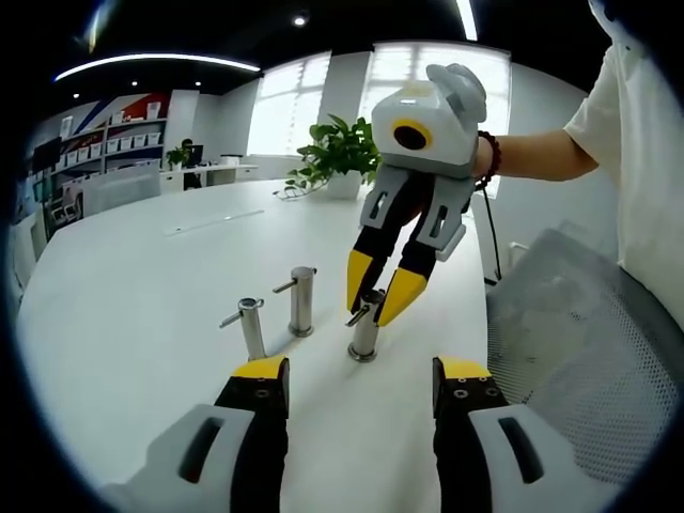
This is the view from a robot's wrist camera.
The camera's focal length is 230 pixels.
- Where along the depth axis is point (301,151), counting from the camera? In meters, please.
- 0.819 m
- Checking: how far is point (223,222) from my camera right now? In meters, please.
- 0.456 m
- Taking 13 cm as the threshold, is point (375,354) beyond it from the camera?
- yes
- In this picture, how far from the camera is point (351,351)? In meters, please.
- 0.191 m
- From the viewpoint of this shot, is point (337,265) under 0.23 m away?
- no
